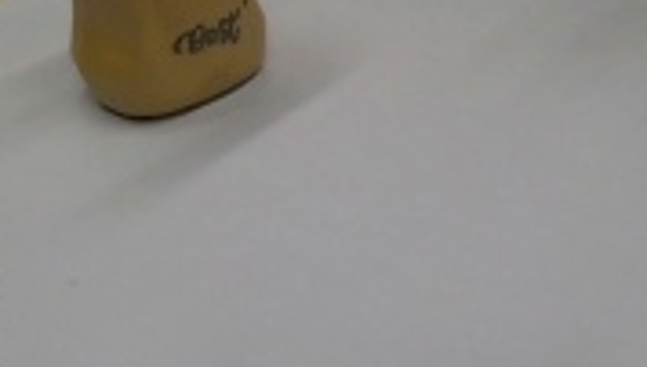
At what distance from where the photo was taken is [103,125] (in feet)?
1.08

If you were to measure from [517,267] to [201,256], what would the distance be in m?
0.10

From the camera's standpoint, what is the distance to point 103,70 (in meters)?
0.32

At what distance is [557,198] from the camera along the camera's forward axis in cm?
28.0

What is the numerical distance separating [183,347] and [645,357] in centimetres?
13.2

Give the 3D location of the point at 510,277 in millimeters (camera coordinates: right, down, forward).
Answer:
(59, 30, 248)

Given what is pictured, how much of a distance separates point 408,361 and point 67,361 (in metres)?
0.10

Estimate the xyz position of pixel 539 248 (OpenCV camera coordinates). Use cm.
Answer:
(7.1, 2.2, 25.9)

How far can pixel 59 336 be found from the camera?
9.26 inches

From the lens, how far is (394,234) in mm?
267

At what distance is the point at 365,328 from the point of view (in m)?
0.23

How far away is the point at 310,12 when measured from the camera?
16.15 inches

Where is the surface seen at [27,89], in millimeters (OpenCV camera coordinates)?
(-136, -43, 360)

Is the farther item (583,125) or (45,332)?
(583,125)

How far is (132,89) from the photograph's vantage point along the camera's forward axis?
1.052 feet

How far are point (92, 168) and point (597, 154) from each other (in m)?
0.19

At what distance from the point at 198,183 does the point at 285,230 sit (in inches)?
1.75

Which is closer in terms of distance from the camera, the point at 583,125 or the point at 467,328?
the point at 467,328

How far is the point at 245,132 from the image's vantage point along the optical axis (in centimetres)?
32.2

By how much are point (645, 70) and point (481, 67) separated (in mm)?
71
